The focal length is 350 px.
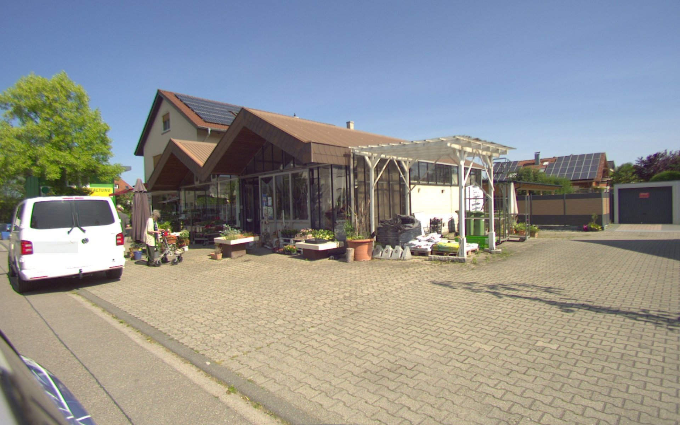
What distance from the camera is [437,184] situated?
13.6 meters

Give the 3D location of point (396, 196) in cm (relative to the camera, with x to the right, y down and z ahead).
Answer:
(212, -49, 1215)

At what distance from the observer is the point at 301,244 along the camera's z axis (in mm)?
10034

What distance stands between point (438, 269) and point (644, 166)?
139 feet

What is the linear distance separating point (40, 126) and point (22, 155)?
253cm

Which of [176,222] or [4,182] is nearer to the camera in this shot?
[176,222]

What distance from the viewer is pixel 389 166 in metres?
12.0

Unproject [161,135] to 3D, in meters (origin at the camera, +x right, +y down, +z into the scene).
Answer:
(-12.48, -5.30, 25.43)

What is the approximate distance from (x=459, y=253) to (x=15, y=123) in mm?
34379

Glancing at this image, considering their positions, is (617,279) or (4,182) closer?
(617,279)

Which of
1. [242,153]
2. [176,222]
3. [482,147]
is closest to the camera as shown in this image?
[482,147]

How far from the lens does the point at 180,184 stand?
18.7m

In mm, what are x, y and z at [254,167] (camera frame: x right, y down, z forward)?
(-3093, -1639, 13670)

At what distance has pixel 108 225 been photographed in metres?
7.82

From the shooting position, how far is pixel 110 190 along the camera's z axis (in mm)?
36083

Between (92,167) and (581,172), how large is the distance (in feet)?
178

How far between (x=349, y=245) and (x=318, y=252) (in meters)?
1.03

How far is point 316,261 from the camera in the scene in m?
9.72

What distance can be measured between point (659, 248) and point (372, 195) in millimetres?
8039

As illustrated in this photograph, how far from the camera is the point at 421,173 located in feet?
42.8

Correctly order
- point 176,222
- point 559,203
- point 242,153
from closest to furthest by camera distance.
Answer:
point 242,153
point 176,222
point 559,203

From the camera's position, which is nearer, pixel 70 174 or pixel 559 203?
pixel 559 203

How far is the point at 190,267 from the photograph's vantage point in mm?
9917
